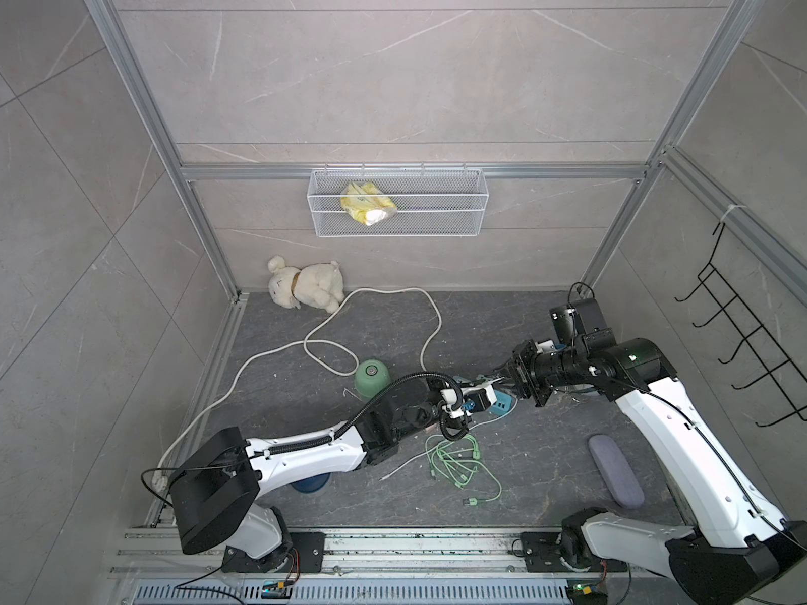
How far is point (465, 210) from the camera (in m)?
0.900
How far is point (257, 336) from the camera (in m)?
1.119
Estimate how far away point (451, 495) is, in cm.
82.8
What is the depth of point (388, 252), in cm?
115.6
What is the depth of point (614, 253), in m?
1.123
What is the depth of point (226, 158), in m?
0.926
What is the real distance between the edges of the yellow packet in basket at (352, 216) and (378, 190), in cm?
10.1
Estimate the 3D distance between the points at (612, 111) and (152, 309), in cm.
116.5
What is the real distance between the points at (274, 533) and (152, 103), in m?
0.924
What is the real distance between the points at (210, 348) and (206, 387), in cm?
15.8
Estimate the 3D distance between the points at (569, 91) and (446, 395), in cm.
72.5
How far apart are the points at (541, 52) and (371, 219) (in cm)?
48.6
